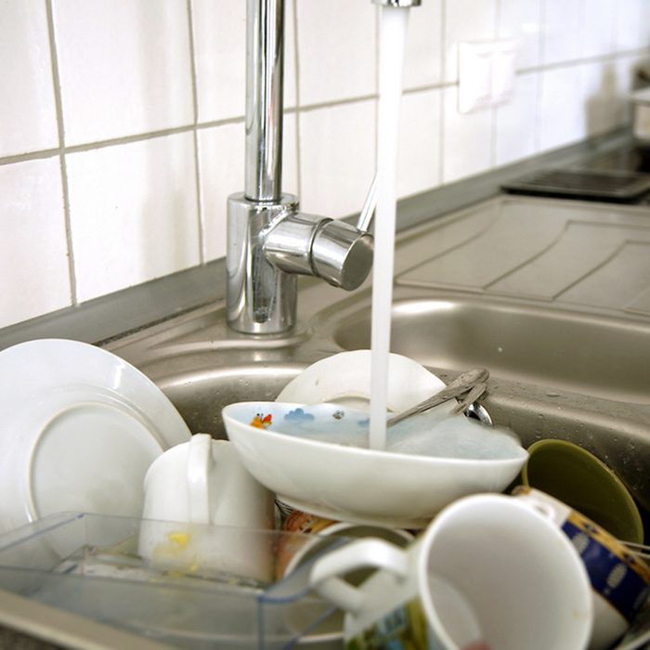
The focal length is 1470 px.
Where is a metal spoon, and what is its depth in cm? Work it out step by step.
Location: (448, 393)
Edge pixels: (386, 424), (488, 376)
Size in the image = sqrt((488 - 386)**2 + (424 - 376)**2) = 113 px
Physical size ~ 8.1 cm
Depth = focal length * physical size / size in the image = 1470 * 8.1 / 113 = 105.4 cm
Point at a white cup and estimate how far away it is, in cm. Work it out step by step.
Location: (207, 512)
Edge pixels: (161, 456), (263, 580)
Size in the image = sqrt((263 - 161)**2 + (580 - 456)**2) = 161 px
Physical size ~ 9.9 cm
Depth = focal length * physical size / size in the image = 1470 * 9.9 / 161 = 90.4 cm
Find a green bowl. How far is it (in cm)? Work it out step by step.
Location: (583, 487)
Edge pixels: (529, 447), (643, 529)
Size in the image = sqrt((643 - 529)**2 + (529 - 447)**2) = 140 px
Physical size ~ 9.4 cm
Depth = focal length * physical size / size in the image = 1470 * 9.4 / 140 = 98.7 cm
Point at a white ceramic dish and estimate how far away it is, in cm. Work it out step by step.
Location: (356, 472)
Edge pixels: (236, 447), (503, 488)
Size in the image = sqrt((503 - 236)**2 + (488 - 447)**2) = 270 px
Physical size ~ 15.6 cm
Depth = focal length * physical size / size in the image = 1470 * 15.6 / 270 = 84.9 cm
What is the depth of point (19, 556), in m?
0.882
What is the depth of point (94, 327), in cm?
119.1
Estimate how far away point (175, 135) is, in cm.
125.8
